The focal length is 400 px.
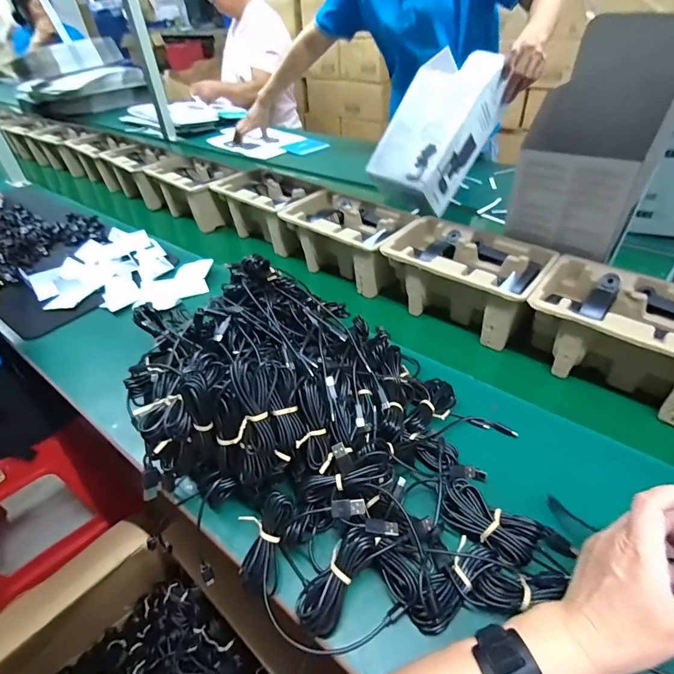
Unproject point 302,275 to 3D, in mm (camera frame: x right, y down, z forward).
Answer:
(-68, -122, 800)

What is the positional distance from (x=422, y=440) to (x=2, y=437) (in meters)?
0.83

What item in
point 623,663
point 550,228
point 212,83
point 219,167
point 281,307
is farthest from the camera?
point 212,83

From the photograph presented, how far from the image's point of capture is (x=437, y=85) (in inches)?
31.62

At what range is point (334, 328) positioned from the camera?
0.46 metres

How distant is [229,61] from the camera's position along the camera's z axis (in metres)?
1.84

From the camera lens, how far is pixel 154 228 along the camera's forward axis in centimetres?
110.4

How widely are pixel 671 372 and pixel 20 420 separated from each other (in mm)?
1080

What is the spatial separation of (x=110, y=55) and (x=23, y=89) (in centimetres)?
46.3

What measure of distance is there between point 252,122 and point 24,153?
0.83 m

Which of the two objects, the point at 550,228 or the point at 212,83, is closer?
the point at 550,228

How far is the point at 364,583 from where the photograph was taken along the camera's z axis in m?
0.37

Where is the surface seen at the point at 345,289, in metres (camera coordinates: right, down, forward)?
(0.015, -0.087, 0.743)

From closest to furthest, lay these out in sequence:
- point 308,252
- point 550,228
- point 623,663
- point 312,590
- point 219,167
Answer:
point 623,663
point 312,590
point 550,228
point 308,252
point 219,167

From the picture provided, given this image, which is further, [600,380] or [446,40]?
[446,40]

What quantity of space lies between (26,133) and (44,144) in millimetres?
79

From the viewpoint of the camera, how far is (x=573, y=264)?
1.819 ft

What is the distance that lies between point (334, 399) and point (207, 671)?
542 mm

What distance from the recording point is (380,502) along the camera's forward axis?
1.335 ft

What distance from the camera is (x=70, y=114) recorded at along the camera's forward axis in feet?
6.23

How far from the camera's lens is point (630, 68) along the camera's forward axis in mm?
538

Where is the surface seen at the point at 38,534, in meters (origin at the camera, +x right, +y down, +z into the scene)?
(-0.946, 0.624, 1.272)

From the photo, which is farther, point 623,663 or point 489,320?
point 489,320
